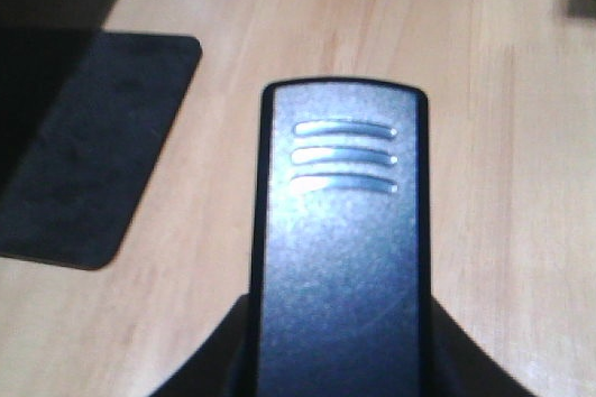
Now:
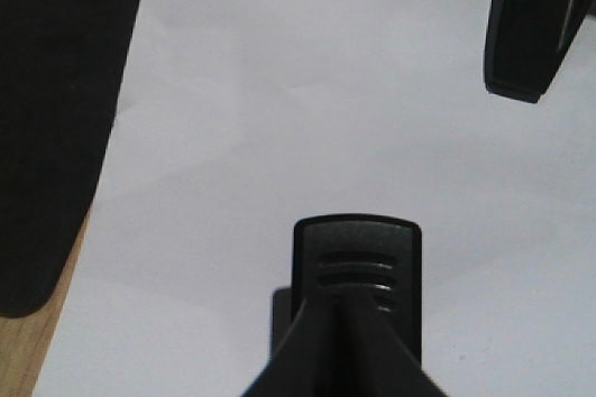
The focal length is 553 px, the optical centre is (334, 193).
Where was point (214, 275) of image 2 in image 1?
[222, 240]
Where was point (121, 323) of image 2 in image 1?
[160, 273]
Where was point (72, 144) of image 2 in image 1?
[132, 155]
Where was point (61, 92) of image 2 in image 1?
[125, 120]
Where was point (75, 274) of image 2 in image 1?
[132, 242]
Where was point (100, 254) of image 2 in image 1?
[148, 228]
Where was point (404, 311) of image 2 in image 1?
moved
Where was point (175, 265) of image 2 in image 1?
[197, 234]
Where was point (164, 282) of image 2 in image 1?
[189, 246]
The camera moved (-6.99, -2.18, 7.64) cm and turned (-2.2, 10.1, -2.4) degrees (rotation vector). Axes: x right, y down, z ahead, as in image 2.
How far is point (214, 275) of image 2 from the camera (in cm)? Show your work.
Same point in image 1: (222, 240)
Lens distortion: small
Corrected for the turn = (222, 240) rotated by (2.2, -10.1, 2.4) degrees = (114, 213)
Disparity in x = 114 − 214 = -100 px
Pixels from centre = 114 − 334 = -220 px
Depth = (focal length × move right − pixels from centre × move ahead) / disparity = (553 × (-6.99) − (-220) × 7.64) / (-100) = (-3865.47 − (-1680.8)) / (-100) = -2184.67 / (-100) = 21.8 cm
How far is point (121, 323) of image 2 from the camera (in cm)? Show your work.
Same point in image 1: (160, 273)
Lens distortion: small
Corrected for the turn = (160, 273) rotated by (2.2, -10.1, 2.4) degrees = (43, 247)
Disparity in x = 43 − 121 = -78 px
Pixels from centre = 43 − 334 = -291 px
Depth = (focal length × move right − pixels from centre × move ahead) / disparity = (553 × (-6.99) − (-291) × 7.64) / (-78) = (-3865.47 − (-2223.24)) / (-78) = -1642.23 / (-78) = 21.1 cm
